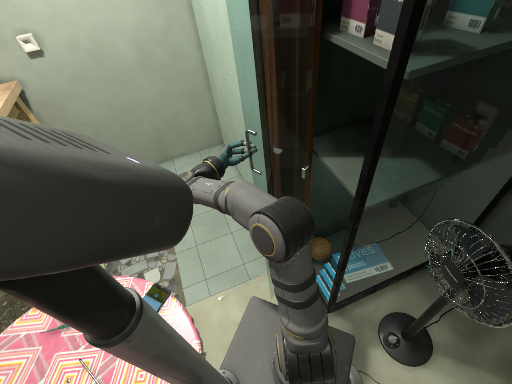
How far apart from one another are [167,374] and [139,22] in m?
1.908

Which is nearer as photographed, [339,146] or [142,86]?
[339,146]

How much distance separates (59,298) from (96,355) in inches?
30.41

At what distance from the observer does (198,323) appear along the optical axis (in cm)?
138.7

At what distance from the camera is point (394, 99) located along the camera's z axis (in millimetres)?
516

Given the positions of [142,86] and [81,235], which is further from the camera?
[142,86]

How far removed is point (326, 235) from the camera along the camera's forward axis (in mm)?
1638

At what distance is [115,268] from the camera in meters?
1.660

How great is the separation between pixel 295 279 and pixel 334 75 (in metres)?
0.741

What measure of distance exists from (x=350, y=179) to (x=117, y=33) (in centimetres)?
165.5

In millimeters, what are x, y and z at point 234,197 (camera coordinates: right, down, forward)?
(-37, 10, 466)

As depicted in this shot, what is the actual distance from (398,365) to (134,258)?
1.527 meters

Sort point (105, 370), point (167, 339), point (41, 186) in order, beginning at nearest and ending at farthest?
point (41, 186) < point (167, 339) < point (105, 370)

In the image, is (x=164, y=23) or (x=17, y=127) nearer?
(x=17, y=127)

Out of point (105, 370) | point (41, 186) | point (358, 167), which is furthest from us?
point (358, 167)

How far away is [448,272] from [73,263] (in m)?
0.906

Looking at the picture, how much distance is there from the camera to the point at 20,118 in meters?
1.642

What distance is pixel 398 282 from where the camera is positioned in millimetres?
1427

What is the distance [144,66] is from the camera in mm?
1798

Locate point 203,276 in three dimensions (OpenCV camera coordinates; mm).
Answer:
(-306, 493, 1564)

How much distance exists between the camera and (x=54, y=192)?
0.345 ft

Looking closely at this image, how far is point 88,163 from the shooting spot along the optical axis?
12.4 centimetres

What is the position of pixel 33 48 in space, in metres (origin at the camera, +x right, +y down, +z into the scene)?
(-1.255, -0.809, 1.511)
